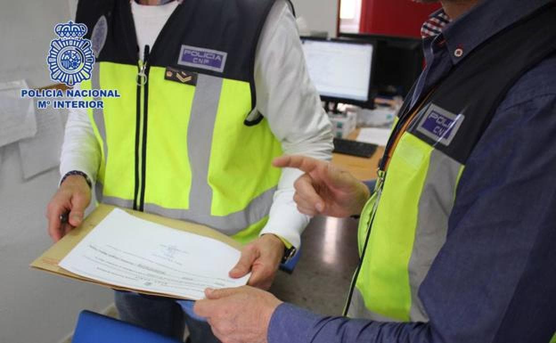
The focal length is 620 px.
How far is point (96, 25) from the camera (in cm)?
109.3
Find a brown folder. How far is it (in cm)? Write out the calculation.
Location: (94, 221)
Edge pixels: (30, 264), (237, 242)
Apparent size = √((237 − 30)² + (264 − 242)²) = 208 px
True size ≈ 34.0 cm
Distance = focal length × true size ÷ apparent size = 620 × 34.0 ÷ 208 = 101.3 cm
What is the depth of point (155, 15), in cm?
103.9
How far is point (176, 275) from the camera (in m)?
0.92
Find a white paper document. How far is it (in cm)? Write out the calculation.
Location: (153, 258)
Edge pixels: (73, 248), (248, 275)
Apparent size = √((248 − 73)² + (275 − 248)²) = 177 px
True size ≈ 27.2 cm
Distance = focal length × true size ÷ apparent size = 620 × 27.2 ÷ 177 = 95.3 cm
